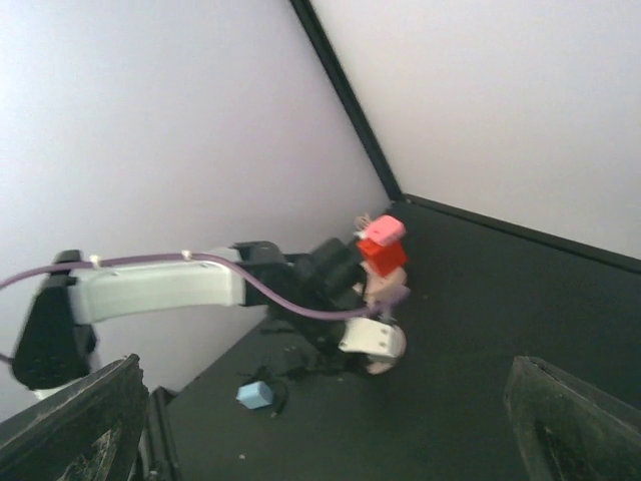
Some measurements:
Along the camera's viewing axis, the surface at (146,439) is 77 centimetres out.
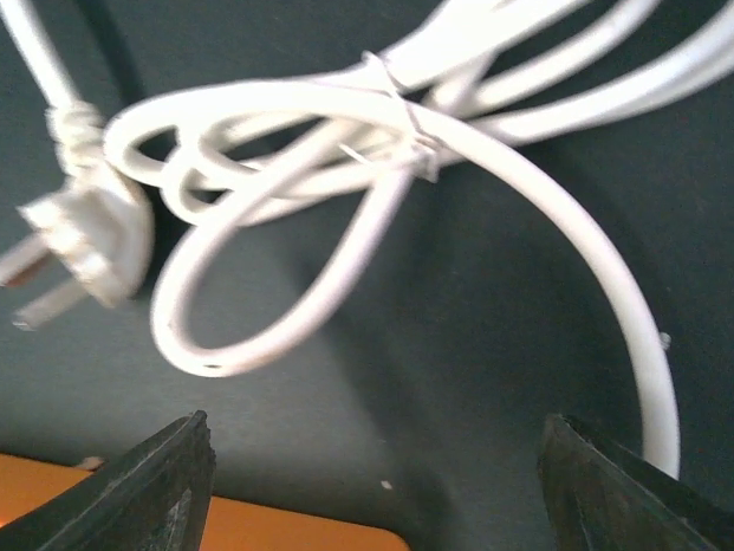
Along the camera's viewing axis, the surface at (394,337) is 13 centimetres out.
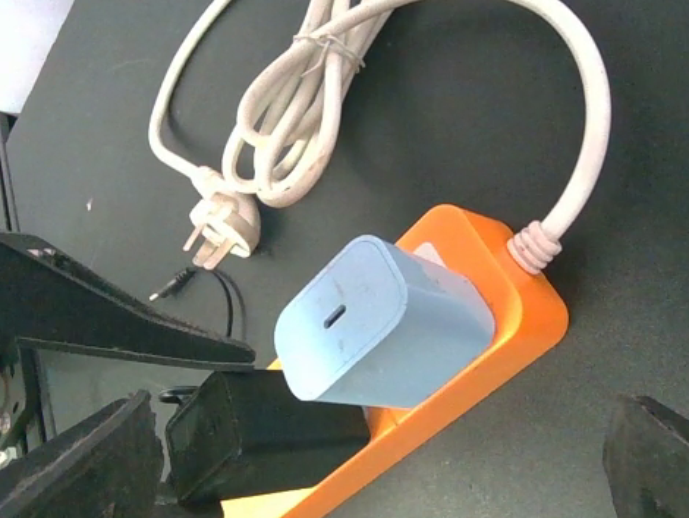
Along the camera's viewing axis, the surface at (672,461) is 7 centimetres out.
